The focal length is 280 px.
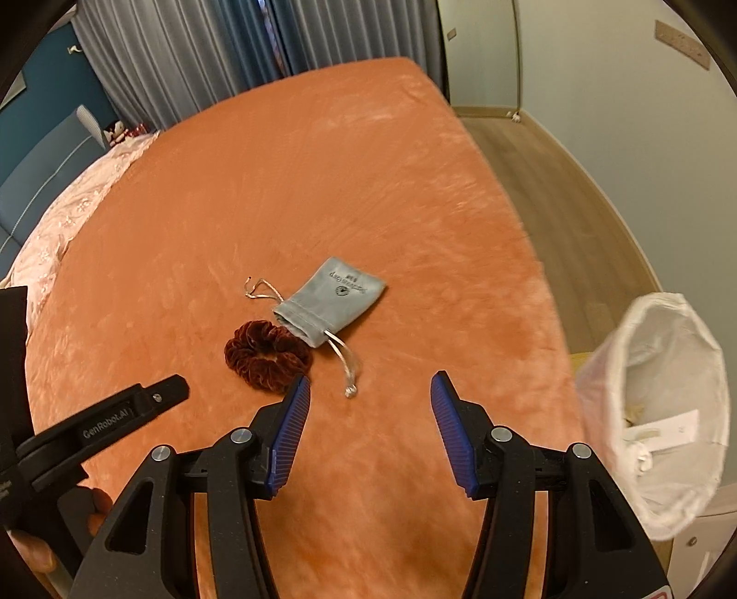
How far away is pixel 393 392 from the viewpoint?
0.23 metres

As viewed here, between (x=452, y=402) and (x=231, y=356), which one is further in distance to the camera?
(x=231, y=356)

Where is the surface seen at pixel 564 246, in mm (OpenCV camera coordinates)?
(714, -234, 857)

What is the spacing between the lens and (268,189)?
0.42 meters

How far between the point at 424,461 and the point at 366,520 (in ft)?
0.22

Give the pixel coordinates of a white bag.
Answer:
[659,415]

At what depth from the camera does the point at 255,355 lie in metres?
0.25

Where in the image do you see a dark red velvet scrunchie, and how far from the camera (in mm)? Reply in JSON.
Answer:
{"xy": [267, 357], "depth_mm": 250}

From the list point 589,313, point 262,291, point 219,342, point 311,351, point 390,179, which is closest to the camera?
point 311,351

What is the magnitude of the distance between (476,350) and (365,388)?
0.327 ft

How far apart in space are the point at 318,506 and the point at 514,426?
0.17m

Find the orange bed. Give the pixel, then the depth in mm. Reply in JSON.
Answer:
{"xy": [369, 184], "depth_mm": 373}

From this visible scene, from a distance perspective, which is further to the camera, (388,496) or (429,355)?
(429,355)

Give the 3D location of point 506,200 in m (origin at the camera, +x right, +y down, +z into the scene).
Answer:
(0.186, -0.149, 0.339)

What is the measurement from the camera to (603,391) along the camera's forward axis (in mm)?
172

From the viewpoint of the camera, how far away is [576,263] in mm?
813

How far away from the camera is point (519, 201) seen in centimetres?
99.7

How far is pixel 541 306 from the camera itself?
0.25 m

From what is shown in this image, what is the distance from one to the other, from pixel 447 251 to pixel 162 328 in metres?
0.38

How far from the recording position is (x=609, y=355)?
0.593ft

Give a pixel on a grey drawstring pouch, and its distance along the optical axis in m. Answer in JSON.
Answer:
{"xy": [334, 300], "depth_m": 0.279}
